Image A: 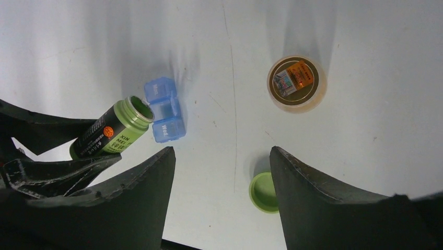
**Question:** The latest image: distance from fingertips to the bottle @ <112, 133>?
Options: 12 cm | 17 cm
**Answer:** 17 cm

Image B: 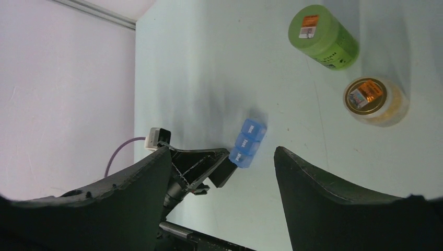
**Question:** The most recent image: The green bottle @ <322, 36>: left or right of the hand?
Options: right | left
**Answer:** right

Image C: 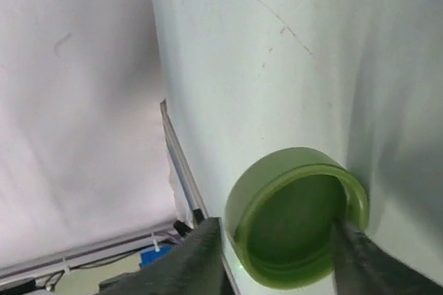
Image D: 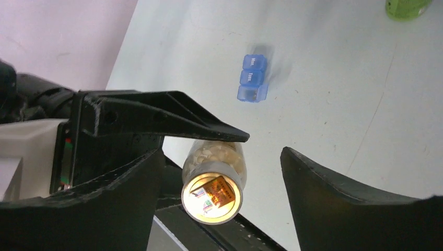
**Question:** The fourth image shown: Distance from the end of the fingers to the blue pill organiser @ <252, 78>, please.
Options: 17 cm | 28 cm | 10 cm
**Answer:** 28 cm

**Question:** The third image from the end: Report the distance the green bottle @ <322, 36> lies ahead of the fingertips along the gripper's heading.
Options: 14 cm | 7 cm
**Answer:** 14 cm

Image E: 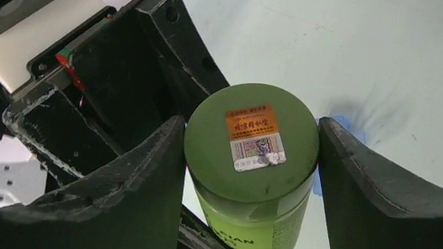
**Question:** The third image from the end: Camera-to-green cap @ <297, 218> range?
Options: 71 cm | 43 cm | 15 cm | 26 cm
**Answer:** 15 cm

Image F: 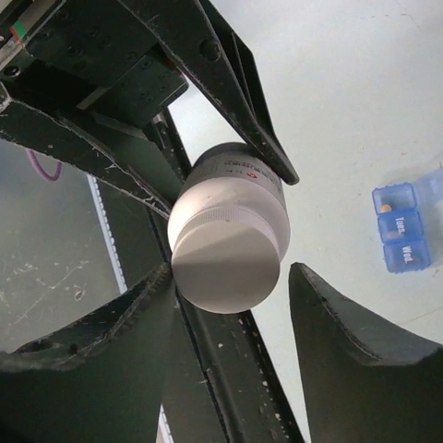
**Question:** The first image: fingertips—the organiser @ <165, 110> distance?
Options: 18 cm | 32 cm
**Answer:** 18 cm

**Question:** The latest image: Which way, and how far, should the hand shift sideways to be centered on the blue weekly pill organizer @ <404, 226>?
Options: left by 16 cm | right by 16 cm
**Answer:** right by 16 cm

